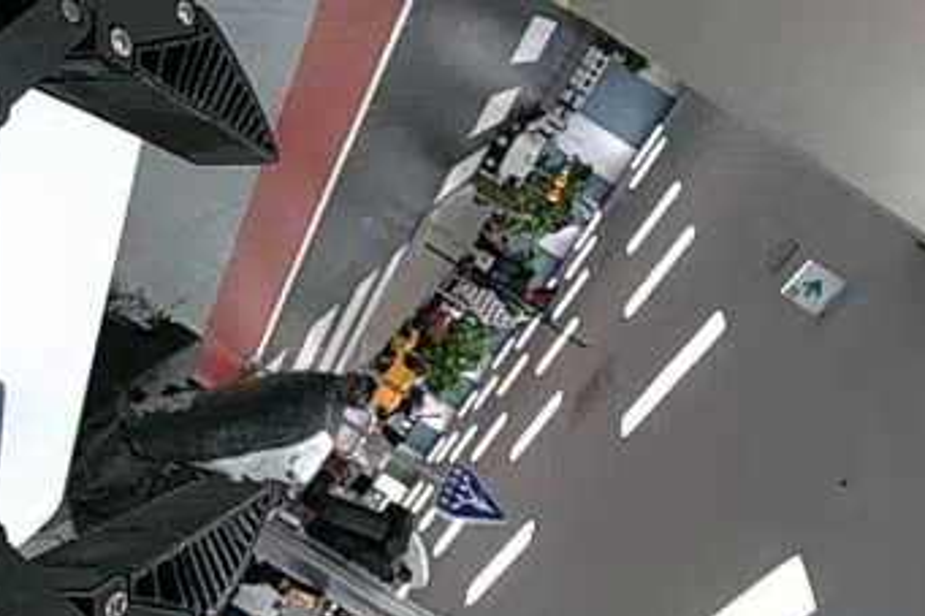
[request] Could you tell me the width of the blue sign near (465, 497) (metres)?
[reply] ~0.35 m
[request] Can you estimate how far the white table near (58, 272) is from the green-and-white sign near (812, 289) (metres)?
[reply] ~3.26 m
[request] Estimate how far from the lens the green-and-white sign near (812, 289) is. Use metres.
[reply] ~3.04 m
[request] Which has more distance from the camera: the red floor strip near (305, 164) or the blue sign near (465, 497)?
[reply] the blue sign
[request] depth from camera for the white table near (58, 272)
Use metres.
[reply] ~0.51 m
